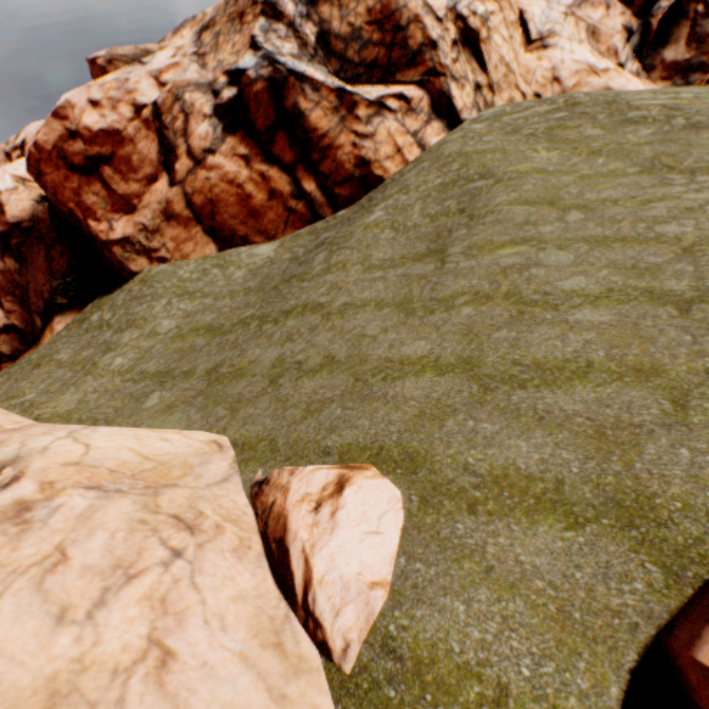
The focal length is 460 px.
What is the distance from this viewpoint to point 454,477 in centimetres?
743

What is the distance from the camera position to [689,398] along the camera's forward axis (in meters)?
7.69

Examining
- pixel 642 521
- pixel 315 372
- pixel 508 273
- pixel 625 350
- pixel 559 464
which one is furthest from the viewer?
pixel 508 273

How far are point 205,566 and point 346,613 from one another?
2.46m

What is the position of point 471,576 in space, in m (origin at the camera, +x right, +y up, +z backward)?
(1.49, -2.88, -5.86)

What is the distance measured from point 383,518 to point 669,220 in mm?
12272

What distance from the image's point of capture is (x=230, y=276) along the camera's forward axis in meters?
24.9

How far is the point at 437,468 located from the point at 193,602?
14.1ft

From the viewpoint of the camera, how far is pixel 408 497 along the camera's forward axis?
7338mm

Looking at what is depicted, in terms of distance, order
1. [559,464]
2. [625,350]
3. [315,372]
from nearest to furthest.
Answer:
1. [559,464]
2. [625,350]
3. [315,372]

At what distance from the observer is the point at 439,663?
16.5ft

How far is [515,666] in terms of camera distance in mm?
4875

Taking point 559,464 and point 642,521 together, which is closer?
point 642,521

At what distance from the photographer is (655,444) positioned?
702cm

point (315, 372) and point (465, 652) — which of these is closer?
point (465, 652)

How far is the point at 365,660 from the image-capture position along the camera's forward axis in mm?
5252

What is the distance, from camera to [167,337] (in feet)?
68.5

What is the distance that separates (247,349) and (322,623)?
11.0m

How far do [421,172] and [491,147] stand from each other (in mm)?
3410

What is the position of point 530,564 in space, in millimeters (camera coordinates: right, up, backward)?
(2224, -2711, -5900)

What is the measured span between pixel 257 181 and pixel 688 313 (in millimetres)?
22814

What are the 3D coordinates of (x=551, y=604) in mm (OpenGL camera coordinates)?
(2300, -2967, -5415)
